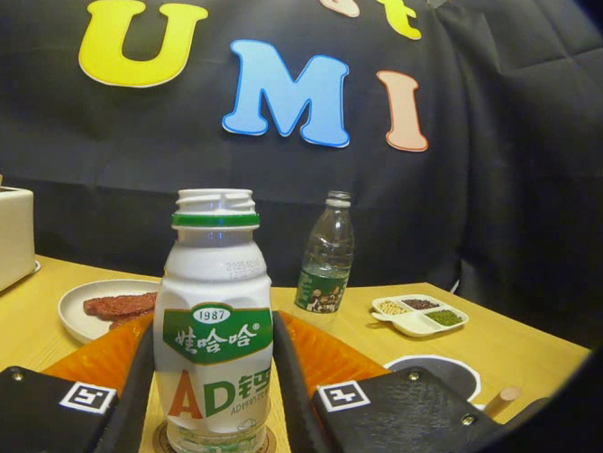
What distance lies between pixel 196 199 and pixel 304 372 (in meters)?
0.085

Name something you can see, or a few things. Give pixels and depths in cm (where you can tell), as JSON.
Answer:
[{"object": "dark-rimmed cup", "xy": [438, 371]}, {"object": "clear water bottle", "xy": [326, 254]}, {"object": "orange ridged mat", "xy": [330, 355], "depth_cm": 10.6}, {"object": "white plastic juice bottle", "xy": [214, 333], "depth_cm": 10.1}]

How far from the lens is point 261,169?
0.660 m

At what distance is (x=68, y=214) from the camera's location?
49.1 cm

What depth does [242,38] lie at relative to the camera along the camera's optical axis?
58.4cm

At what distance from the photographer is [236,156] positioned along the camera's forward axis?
2.071ft

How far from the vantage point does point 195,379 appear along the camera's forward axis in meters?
0.100

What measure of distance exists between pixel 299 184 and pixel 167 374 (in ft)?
2.076

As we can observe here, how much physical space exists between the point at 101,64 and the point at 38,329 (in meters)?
0.638

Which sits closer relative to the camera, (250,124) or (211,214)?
(211,214)

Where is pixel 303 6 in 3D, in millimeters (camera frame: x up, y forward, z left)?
(715, 634, -63)

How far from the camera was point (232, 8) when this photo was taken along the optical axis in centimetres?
55.8

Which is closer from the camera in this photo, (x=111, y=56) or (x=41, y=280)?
(x=41, y=280)

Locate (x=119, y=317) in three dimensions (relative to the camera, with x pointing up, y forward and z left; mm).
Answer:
(-126, 275, 197)

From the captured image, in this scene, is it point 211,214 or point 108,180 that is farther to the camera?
point 108,180

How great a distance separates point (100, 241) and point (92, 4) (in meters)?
0.714

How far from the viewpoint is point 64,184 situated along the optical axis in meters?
0.476

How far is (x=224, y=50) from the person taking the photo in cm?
57.4
